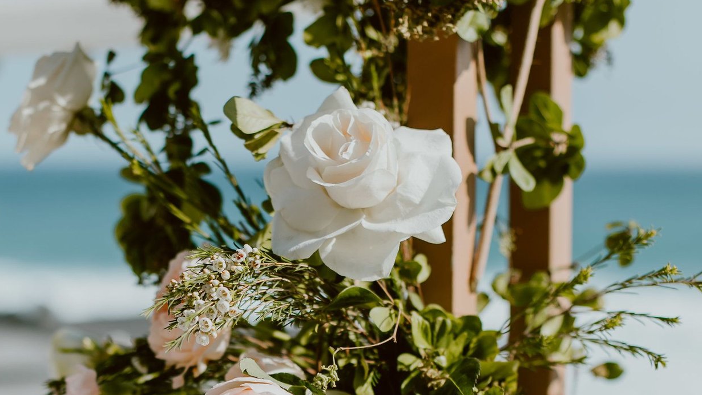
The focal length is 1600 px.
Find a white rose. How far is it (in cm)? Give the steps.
Location: (359, 188)
Endpoints: (271, 198), (460, 176)
Apparent size = sqrt((460 - 271)**2 + (198 - 176)**2) = 190 px
Actual size ~ 11.5 cm
Distance from the camera = focal length * actual size / apparent size = 1600 * 11.5 / 190 = 96.8 cm
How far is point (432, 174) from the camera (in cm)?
97.2
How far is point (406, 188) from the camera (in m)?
0.97
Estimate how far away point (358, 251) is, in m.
0.97
